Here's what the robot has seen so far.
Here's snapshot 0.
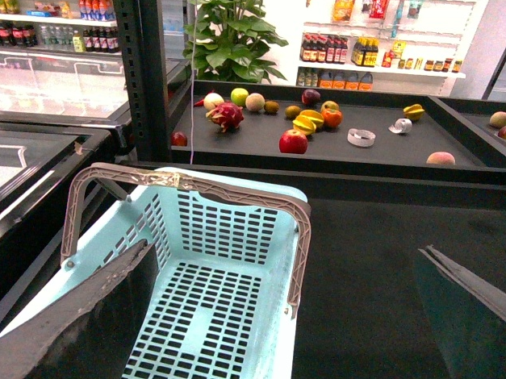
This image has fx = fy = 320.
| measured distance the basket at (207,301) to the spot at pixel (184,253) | 13 centimeters. |
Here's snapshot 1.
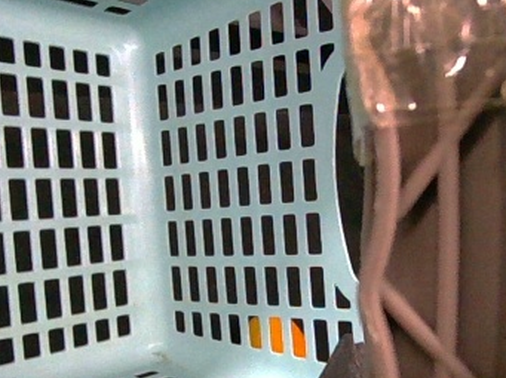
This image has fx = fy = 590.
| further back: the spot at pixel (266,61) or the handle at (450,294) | The spot at pixel (266,61). |
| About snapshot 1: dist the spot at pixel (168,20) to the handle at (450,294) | 29 centimeters. |
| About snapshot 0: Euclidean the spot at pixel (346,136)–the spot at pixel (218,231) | 86 centimeters. |
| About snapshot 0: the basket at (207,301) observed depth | 59 centimeters. |
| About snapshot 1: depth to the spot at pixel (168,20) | 33 centimeters. |
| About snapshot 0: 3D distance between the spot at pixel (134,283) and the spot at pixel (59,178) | 65 centimeters. |
